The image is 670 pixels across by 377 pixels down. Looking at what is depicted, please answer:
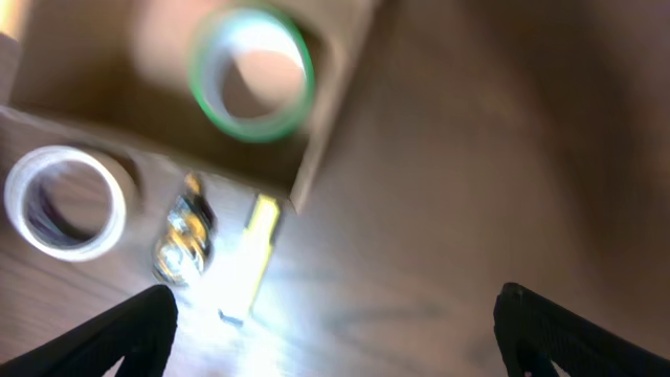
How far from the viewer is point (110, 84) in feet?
0.920

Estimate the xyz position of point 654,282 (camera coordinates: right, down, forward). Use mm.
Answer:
(310, 91, 323)

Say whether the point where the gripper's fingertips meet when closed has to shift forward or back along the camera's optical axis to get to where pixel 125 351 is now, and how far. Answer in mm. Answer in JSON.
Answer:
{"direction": "back", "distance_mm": 20}

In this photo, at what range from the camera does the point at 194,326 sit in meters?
0.317

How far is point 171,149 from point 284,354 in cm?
21.7

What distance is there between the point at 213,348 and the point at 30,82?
255 millimetres

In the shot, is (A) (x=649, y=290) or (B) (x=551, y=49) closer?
(B) (x=551, y=49)

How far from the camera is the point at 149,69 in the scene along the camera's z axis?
0.959ft

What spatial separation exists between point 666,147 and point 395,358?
0.320 meters

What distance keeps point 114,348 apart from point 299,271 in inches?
9.80

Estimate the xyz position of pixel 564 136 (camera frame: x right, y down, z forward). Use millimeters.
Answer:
(213, -46, 308)

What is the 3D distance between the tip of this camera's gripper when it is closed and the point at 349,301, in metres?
0.236

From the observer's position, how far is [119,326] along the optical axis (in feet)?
0.234

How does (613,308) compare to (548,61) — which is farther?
(613,308)

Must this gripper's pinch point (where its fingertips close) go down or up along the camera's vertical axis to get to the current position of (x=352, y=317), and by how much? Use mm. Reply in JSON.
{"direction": "down", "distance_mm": 89}

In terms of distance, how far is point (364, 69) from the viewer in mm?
299

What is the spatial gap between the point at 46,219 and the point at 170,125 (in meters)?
0.137

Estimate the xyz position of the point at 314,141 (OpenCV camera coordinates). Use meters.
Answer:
(-0.015, -0.040, 0.302)

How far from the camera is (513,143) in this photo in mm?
308

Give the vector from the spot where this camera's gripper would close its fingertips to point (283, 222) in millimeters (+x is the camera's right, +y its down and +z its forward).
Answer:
(-44, -3, 215)

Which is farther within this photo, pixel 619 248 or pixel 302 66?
pixel 619 248

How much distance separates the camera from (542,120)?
30.7 centimetres

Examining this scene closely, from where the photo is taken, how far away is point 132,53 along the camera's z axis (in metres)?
0.289

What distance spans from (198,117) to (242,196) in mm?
79

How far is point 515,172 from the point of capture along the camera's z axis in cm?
31.1
